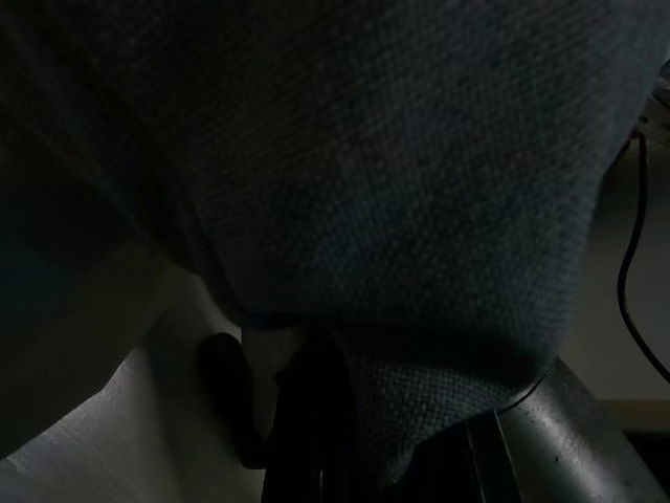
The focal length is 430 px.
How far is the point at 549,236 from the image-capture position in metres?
0.054

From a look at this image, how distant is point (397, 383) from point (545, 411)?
0.474ft

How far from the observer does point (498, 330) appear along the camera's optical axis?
0.056 metres

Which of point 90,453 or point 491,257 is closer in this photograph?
point 491,257

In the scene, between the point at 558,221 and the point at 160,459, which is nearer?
the point at 558,221

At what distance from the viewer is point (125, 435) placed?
1.713 feet

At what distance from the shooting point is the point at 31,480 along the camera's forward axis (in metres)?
0.460

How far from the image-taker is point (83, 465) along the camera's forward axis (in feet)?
1.611

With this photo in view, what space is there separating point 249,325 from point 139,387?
55.4cm

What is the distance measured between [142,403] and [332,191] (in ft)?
1.918

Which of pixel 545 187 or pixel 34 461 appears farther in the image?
pixel 34 461

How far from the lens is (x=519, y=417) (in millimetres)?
172

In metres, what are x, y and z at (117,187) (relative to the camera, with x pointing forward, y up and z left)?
(0.065, 0.010, 0.034)

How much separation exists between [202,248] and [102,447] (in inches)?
22.30

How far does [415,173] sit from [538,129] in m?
0.016

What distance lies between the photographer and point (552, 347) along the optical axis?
0.195 ft

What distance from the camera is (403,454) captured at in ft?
0.202

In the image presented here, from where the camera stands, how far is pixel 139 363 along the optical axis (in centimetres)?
55.1

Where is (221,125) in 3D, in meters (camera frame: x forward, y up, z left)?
(0.055, 0.016, 0.015)

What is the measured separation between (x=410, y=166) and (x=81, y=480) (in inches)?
23.44

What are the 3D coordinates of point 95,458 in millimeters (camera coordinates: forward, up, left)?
(500, -245, 287)
